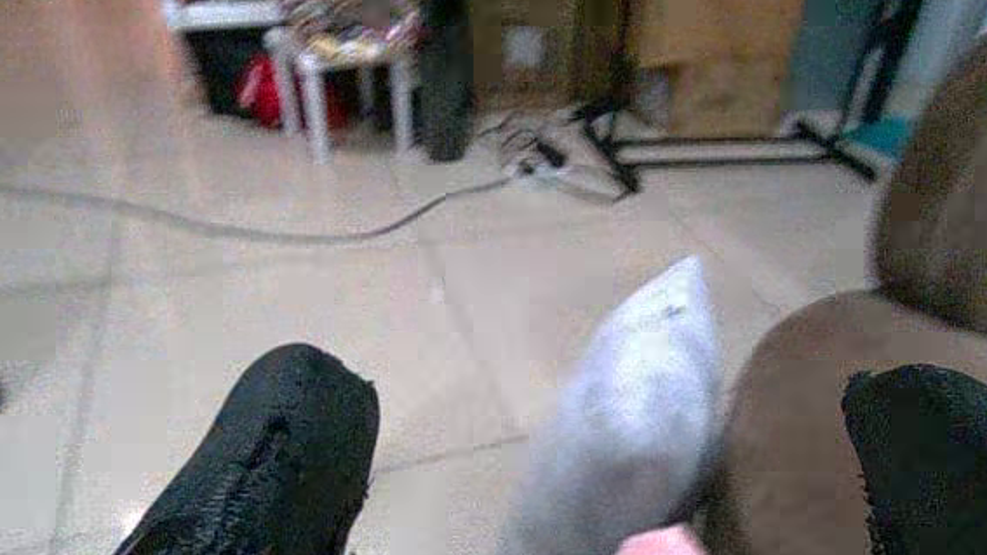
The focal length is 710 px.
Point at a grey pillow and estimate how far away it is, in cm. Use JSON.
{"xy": [618, 420], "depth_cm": 48.1}
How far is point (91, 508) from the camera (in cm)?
84.6
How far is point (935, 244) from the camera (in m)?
0.582
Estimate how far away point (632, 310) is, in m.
0.596
